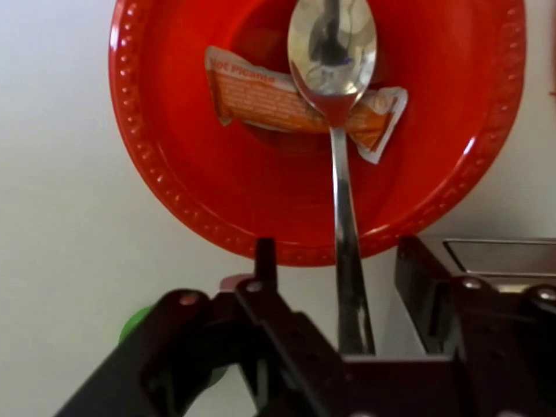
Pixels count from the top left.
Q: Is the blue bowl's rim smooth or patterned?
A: The bowl is red, and its rim is patterned.
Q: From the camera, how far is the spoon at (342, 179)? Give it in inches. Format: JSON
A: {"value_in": 7.1}
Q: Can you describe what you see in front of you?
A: My dark gripper is over a white surface, near a red bowl that has an orange packet in it and a metal spoon lying across it.
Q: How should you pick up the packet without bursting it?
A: Grip it gently by one end seal.
